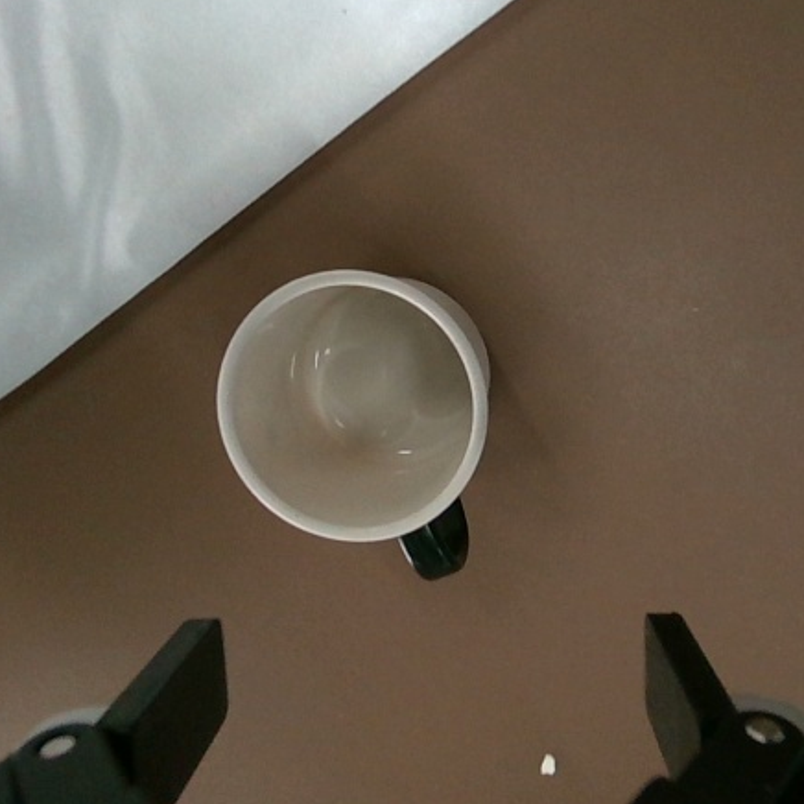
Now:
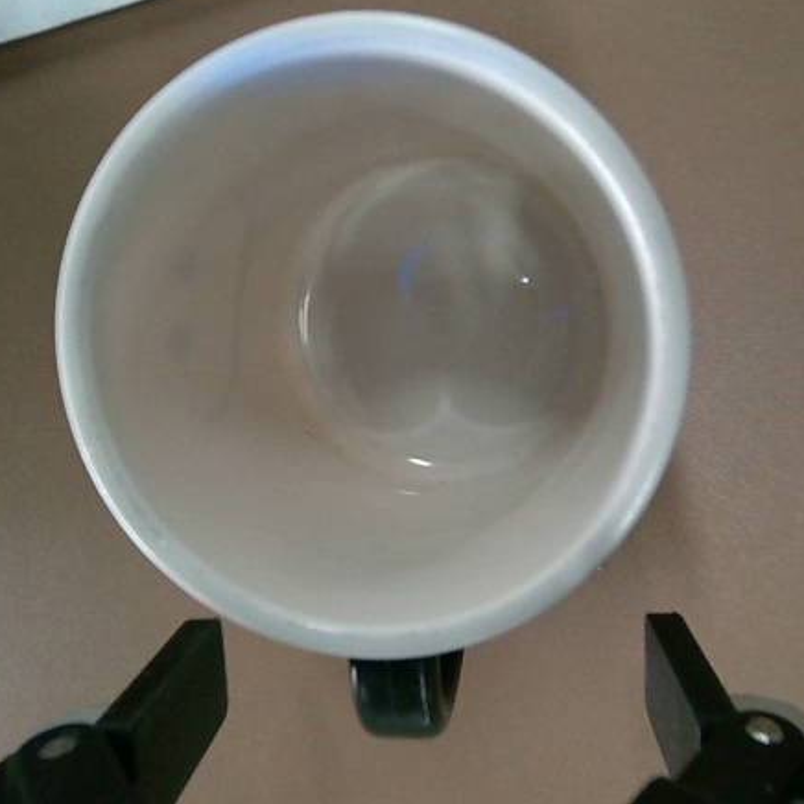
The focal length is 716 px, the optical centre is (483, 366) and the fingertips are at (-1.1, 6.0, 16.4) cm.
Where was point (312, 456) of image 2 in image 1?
[354, 468]
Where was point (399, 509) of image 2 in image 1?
[405, 476]
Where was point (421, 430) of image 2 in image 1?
[408, 433]
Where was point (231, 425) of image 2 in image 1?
[309, 467]
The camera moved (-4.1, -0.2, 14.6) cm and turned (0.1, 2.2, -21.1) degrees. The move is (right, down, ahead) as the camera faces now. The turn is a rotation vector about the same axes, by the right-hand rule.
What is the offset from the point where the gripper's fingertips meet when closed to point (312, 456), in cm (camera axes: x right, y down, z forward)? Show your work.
Match in image 1: (354, 468)
Lens distortion: small
With the camera's turn undone = (354, 468) rotated by (-0.1, -2.2, 21.1) degrees = (297, 411)
Disparity in y = 411 − 456 = -45 px
Pixels from centre = 411 − 366 = 45 px
Depth = (focal length × move down − pixels from centre × move ahead) / disparity = (716 × (-0.2) − 45 × 14.6) / (-45) = (-143.2 − 657) / (-45) = -800.2 / (-45) = 17.8 cm
Right of the camera = (x − centre x) × depth / focal length = (312 − 483) × 17.8 / 716 = -4.3 cm
Down from the camera = (y − centre y) × depth / focal length = (456 − 366) × 17.8 / 716 = 2.2 cm
Offset = (right, down, depth) − fingertips = (-4.3, 2.2, 17.8) − (-1.1, 6.0, 16.4) = (-3.2, -3.8, 1.4) cm
Between the fingers? no
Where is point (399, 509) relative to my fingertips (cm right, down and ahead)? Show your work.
Match in image 1: (405, 476)
Lens distortion: small
With the camera's turn undone = (405, 476) rotated by (-0.1, -2.2, 21.1) degrees = (343, 437)
Disparity in y = 437 − 509 = -72 px
Pixels from centre = 437 − 366 = 71 px
Depth = (focal length × move down − pixels from centre × move ahead) / disparity = (716 × (-0.2) − 71 × 14.6) / (-72) = (-143.2 − 1036.6) / (-72) = -1179.8 / (-72) = 16.4 cm
Right of the camera = (x − centre x) × depth / focal length = (399 − 483) × 16.4 / 716 = -1.9 cm
Down from the camera = (y − centre y) × depth / focal length = (509 − 366) × 16.4 / 716 = 3.3 cm
Offset = (right, down, depth) − fingertips = (-1.9, 3.3, 16.4) − (-1.1, 6.0, 16.4) = (-0.8, -2.7, 0.0) cm
Between the fingers? no
